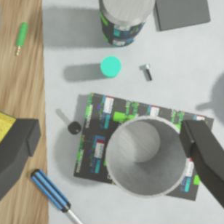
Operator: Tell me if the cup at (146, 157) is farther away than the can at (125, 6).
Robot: yes
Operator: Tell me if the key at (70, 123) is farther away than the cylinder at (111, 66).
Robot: yes
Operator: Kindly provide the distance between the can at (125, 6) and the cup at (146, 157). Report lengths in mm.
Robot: 203
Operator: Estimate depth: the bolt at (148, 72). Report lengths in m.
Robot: 0.354
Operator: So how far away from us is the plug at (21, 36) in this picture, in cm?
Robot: 34.6
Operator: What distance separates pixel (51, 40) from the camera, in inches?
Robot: 14.0
